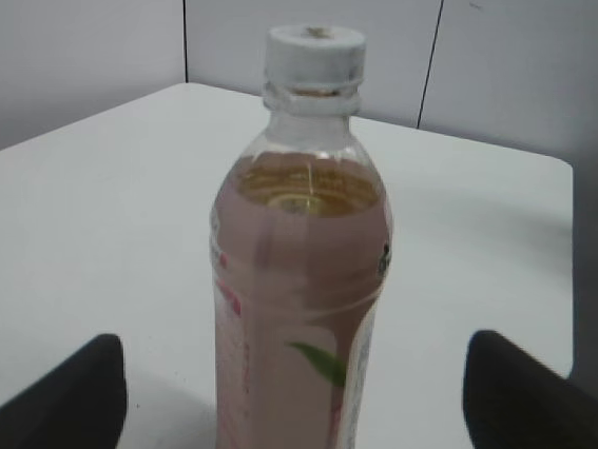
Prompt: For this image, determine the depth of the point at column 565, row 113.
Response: 629 mm.

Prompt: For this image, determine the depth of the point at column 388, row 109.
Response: 719 mm.

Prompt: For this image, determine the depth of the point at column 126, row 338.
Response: 336 mm.

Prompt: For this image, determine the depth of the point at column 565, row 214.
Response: 522 mm.

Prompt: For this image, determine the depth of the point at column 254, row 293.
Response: 162 mm.

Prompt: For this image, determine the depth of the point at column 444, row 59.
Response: 658 mm.

